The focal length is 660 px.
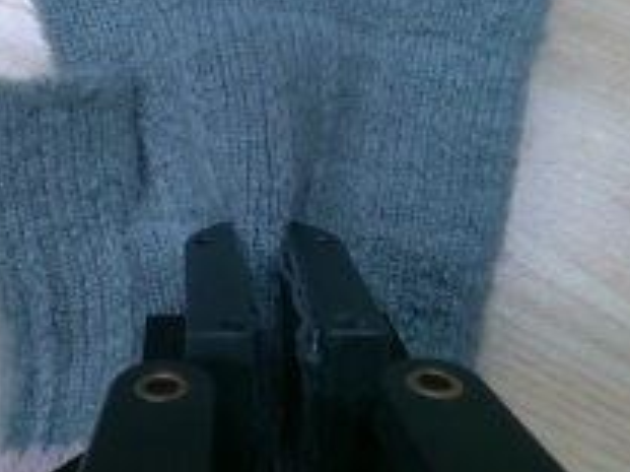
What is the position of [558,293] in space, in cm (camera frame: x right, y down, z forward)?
(4.6, 1.1, 13.8)

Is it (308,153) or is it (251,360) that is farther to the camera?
(308,153)

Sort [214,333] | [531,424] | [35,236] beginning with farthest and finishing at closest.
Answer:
[531,424]
[35,236]
[214,333]

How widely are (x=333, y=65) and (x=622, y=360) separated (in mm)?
79

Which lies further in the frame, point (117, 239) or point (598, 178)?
point (598, 178)

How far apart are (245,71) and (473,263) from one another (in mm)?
50

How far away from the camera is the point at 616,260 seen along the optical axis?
140 millimetres

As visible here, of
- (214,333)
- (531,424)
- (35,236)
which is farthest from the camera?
(531,424)

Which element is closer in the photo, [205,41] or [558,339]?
[205,41]

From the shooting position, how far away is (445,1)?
126 millimetres

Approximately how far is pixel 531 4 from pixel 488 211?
3.9cm

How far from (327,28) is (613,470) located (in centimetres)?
9.7

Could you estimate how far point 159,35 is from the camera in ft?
0.389

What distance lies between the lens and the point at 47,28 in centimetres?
12.0

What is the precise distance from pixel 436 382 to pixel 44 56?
3.97 inches

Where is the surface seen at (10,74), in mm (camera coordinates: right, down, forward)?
(-65, -35, 132)

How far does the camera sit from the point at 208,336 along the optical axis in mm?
74

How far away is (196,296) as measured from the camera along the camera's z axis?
0.082 meters

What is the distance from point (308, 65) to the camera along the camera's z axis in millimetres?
118

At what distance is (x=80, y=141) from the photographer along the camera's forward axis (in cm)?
10.8

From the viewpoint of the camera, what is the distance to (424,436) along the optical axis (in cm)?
6.4

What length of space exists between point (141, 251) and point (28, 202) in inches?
0.82

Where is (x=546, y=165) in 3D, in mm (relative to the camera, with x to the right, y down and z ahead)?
(45, -14, 142)
